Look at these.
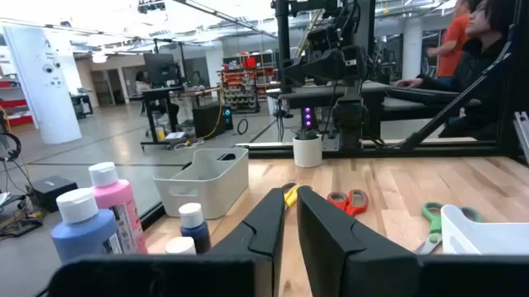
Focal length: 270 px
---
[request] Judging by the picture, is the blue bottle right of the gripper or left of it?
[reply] Left.
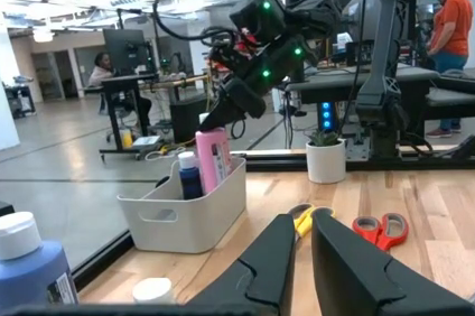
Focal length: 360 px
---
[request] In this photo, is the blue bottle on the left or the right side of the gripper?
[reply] Left.
